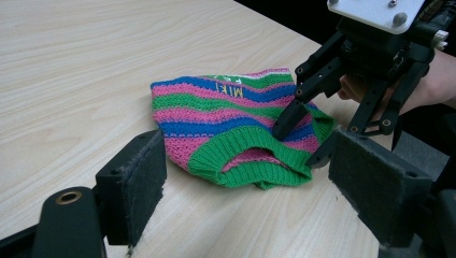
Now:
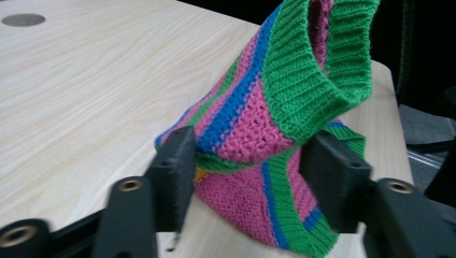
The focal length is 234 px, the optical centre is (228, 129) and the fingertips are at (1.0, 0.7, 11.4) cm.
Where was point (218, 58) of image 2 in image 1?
[247, 47]
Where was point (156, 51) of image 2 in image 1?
[196, 30]
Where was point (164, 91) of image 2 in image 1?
[197, 61]
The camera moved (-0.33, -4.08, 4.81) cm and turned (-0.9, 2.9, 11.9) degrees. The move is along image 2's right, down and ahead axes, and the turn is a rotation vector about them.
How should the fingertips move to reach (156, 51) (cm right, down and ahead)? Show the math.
In image 1: (196, 30)
Lens distortion: small
Corrected for the turn = (196, 30) rotated by (0.9, -2.9, -11.9) degrees = (163, 35)
Disparity in y = 35 - 51 = -16 px
Pixels from centre = 35 - 129 = -94 px
Depth = (focal length * move down - pixels from centre * move ahead) / disparity = (234 * (-4.08) - (-94) * 4.81) / (-16) = (-954.72 - (-452.14)) / (-16) = -502.58 / (-16) = 31.4 cm
Right of the camera = (x - centre x) * depth / focal length = (156 - 228) * 31.4 / 234 = -9.7 cm
Down from the camera = (y - centre y) * depth / focal length = (51 - 129) * 31.4 / 234 = -10.5 cm
From the fingertips = (right, down, depth) - fingertips = (-9.7, -10.5, 31.4) - (1.0, 0.7, 11.4) = (-10.7, -11.2, 20.0) cm
If I closed now, would that point be between the fingertips? no
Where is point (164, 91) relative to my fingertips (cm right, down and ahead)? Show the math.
In image 1: (197, 61)
Lens distortion: small
Corrected for the turn = (197, 61) rotated by (0.9, -2.9, -11.9) degrees = (171, 66)
Disparity in y = 66 - 91 = -25 px
Pixels from centre = 66 - 129 = -63 px
Depth = (focal length * move down - pixels from centre * move ahead) / disparity = (234 * (-4.08) - (-63) * 4.81) / (-25) = (-954.72 - (-303.03)) / (-25) = -651.69 / (-25) = 26.1 cm
Right of the camera = (x - centre x) * depth / focal length = (164 - 228) * 26.1 / 234 = -7.1 cm
Down from the camera = (y - centre y) * depth / focal length = (91 - 129) * 26.1 / 234 = -4.2 cm
From the fingertips = (right, down, depth) - fingertips = (-7.1, -4.2, 26.1) - (1.0, 0.7, 11.4) = (-8.1, -4.9, 14.7) cm
If I closed now, would that point be between the fingertips? no
